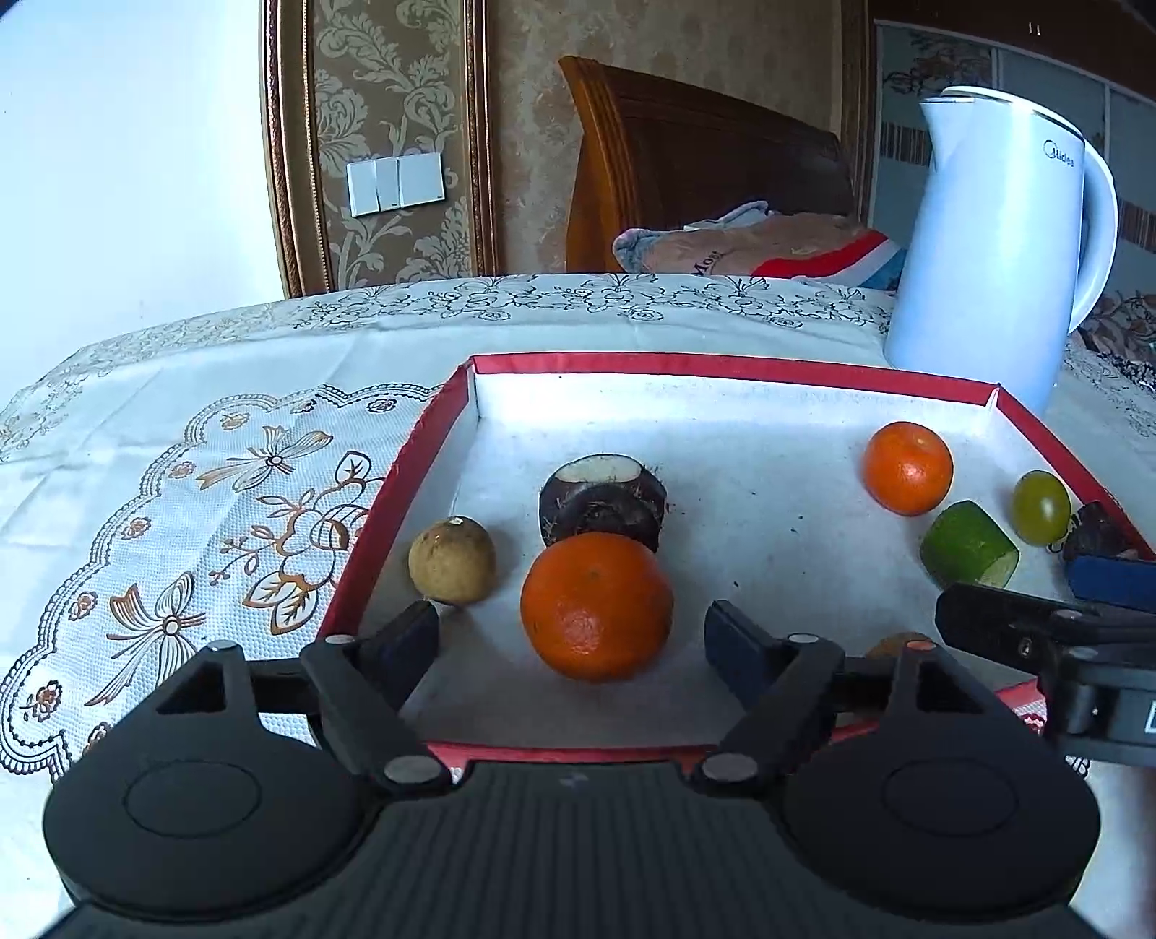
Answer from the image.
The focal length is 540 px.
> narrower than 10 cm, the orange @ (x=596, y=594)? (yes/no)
yes
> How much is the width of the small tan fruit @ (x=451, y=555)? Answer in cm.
2.8
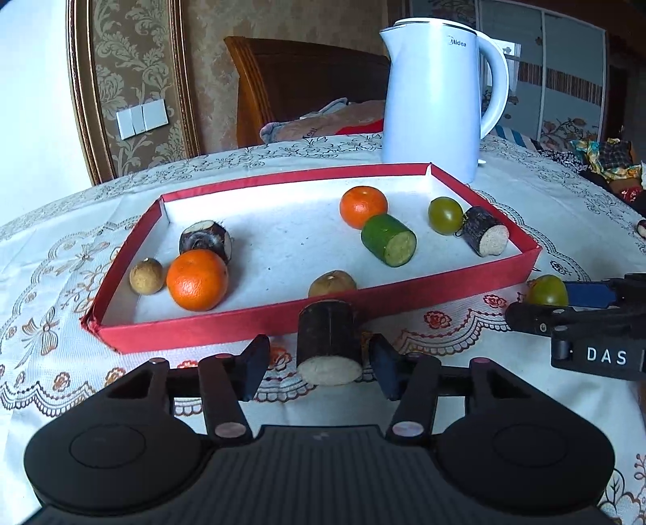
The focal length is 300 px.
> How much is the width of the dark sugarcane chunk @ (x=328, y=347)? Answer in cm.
3.0
